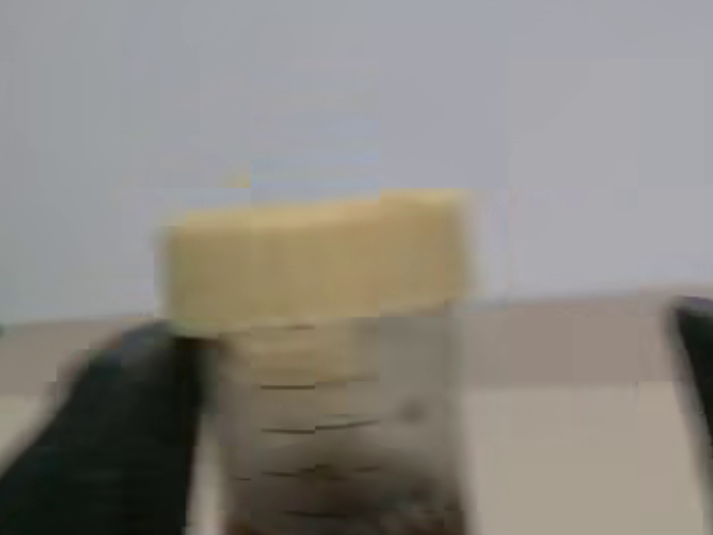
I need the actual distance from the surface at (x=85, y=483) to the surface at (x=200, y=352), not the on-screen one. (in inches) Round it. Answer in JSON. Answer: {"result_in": 1}
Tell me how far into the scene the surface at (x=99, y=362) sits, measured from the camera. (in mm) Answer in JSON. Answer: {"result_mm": 80}
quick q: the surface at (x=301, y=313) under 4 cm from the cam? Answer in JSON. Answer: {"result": false}
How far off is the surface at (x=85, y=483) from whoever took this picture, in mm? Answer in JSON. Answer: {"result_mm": 66}
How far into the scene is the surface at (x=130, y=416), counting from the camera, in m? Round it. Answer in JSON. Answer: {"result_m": 0.07}
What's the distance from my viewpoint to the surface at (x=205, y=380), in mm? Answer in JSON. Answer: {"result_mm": 87}
